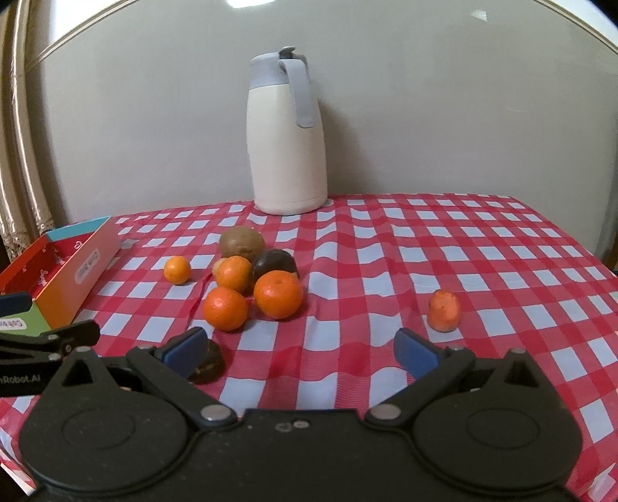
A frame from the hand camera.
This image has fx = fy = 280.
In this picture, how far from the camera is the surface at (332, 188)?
55.5 cm.
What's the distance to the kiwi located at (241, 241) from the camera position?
30.2 cm.
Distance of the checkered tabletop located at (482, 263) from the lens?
28.6 cm.
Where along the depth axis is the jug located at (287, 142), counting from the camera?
39.2 cm.
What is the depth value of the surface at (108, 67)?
43.4 cm.
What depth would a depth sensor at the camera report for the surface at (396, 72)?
43.0 cm.
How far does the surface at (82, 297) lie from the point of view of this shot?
27.8 cm.
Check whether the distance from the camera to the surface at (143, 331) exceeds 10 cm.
Yes.
